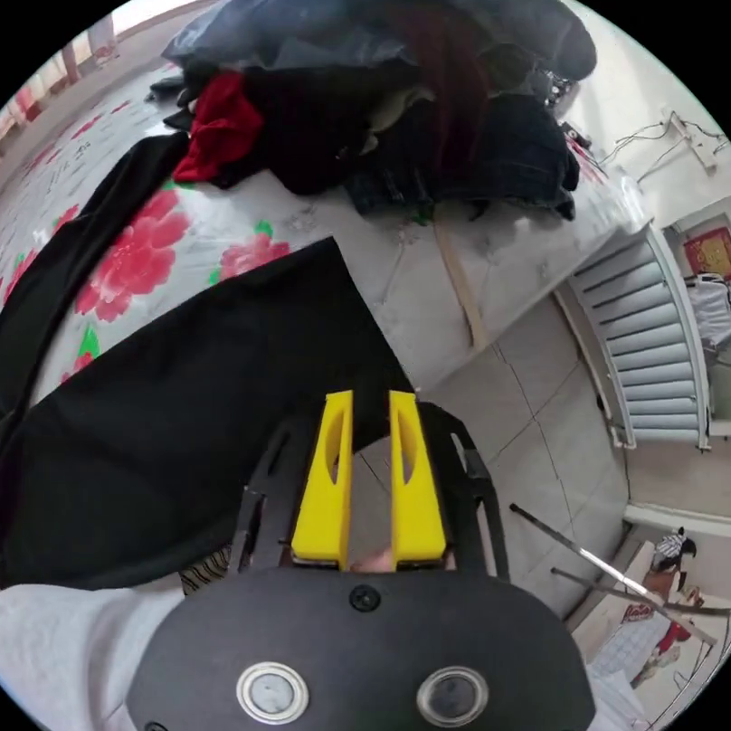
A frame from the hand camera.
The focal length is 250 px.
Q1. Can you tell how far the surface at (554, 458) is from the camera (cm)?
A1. Around 130.6 cm.

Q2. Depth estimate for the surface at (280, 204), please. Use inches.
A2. 11.2 in from the camera.

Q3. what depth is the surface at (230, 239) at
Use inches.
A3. Depth: 10.5 in.

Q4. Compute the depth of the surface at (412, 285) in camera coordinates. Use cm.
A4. Its depth is about 29.7 cm.

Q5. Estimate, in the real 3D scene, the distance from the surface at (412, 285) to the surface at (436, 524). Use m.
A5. Close to 0.278 m.

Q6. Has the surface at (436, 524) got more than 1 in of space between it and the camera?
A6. yes

